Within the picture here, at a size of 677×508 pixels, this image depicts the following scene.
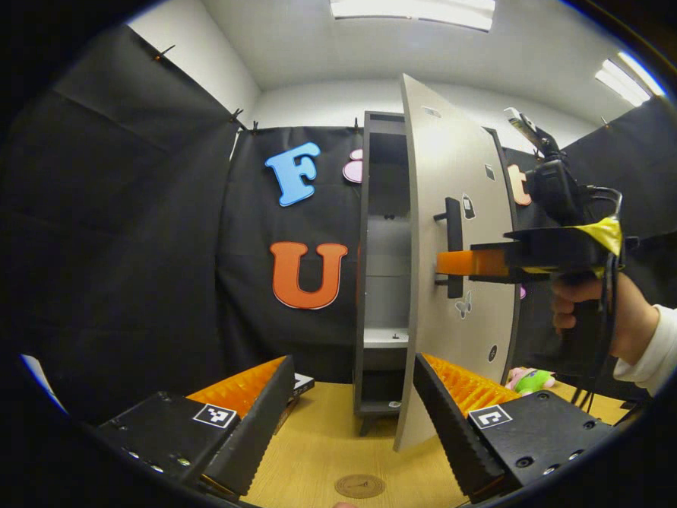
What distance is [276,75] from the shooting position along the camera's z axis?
1514 mm

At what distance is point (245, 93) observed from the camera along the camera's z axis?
1.474m

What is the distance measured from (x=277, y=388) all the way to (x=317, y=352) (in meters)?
0.813

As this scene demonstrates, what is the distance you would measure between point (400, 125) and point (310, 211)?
21.46 inches

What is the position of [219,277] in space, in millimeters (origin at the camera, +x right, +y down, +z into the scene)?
(-487, 107, 909)

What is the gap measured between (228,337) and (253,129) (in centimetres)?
116.8

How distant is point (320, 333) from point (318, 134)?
103.7 cm

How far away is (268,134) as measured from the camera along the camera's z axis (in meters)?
1.094

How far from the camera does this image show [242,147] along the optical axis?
3.489 ft

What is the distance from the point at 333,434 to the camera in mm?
483

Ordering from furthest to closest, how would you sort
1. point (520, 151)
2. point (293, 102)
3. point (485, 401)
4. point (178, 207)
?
point (293, 102) > point (520, 151) > point (178, 207) > point (485, 401)

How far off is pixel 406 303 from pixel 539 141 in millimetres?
601

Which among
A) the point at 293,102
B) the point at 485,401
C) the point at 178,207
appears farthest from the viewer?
the point at 293,102

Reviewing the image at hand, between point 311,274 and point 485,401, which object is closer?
point 485,401

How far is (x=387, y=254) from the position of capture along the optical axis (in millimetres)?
719

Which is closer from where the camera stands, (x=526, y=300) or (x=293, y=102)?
(x=526, y=300)

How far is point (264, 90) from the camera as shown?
1.600 m

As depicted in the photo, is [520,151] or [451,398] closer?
[451,398]

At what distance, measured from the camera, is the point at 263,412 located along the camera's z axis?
0.288 ft

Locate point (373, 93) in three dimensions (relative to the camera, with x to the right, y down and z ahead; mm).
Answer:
(234, -1404, 1485)

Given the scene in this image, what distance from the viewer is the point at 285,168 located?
1032 millimetres

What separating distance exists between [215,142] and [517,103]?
7.492 ft

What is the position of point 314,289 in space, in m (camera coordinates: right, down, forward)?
(-0.089, 0.148, 0.890)
